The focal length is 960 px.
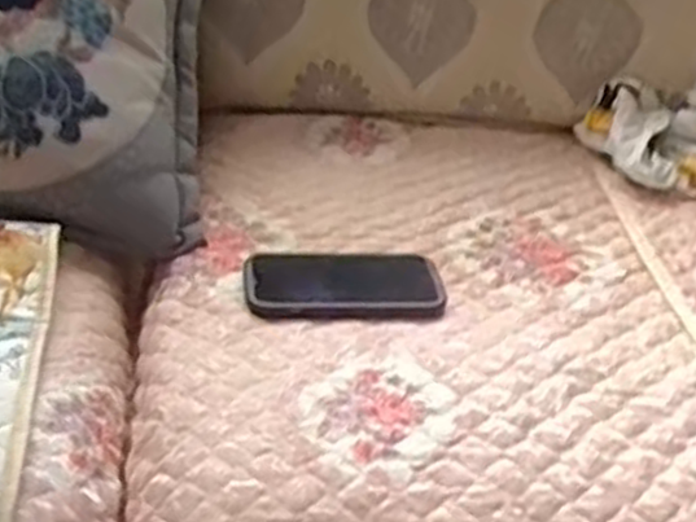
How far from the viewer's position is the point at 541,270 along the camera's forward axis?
82.5 centimetres

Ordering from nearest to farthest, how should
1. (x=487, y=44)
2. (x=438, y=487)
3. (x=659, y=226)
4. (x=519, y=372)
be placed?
(x=438, y=487) → (x=519, y=372) → (x=659, y=226) → (x=487, y=44)

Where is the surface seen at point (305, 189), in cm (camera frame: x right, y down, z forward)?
(-4.1, -6.7, 89.8)

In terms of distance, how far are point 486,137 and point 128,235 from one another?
0.409 m

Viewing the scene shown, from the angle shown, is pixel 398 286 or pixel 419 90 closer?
pixel 398 286

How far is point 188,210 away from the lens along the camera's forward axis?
2.766ft

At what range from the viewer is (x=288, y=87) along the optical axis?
3.329 feet

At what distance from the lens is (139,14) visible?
851 mm

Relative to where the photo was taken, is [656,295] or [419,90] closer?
[656,295]

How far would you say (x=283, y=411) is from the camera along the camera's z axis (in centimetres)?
64.3

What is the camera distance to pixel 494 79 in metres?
1.025

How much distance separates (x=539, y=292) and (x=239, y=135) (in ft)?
1.225

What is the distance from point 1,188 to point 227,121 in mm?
315

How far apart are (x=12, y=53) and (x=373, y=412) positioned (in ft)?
1.418

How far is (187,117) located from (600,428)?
0.447m

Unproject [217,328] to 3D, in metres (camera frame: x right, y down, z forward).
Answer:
(-0.099, 0.051, 0.718)

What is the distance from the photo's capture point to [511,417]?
2.174ft

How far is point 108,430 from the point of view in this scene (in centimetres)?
66.1

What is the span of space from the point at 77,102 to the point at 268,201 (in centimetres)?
19.3

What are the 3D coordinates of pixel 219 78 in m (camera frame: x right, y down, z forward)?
(-0.135, -0.191, 0.996)

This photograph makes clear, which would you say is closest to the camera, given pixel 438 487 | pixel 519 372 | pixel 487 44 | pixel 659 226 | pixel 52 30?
pixel 438 487

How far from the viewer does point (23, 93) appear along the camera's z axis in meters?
0.772
